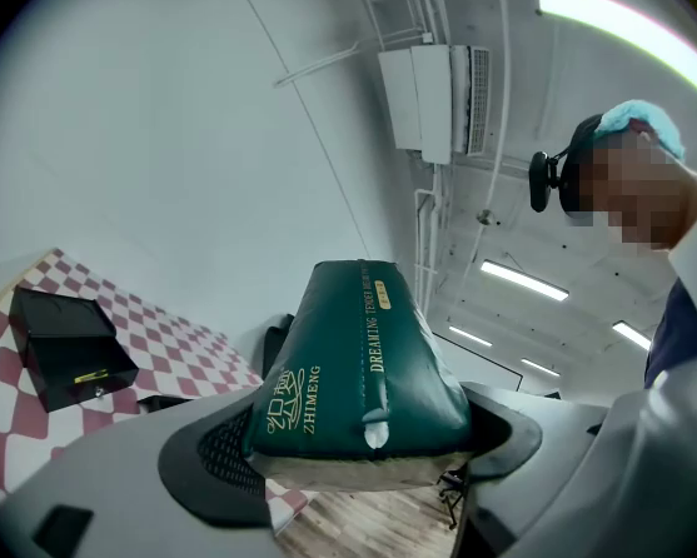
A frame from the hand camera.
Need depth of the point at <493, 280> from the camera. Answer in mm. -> It's 3134 millimetres away.
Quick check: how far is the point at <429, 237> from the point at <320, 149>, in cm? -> Best guess: 174.8 centimetres.
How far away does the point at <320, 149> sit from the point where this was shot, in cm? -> Around 119.1 centimetres.
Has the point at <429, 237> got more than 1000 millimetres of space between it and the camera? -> yes
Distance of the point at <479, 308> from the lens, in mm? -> Depth: 4072 millimetres.
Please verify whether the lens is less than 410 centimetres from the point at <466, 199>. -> yes
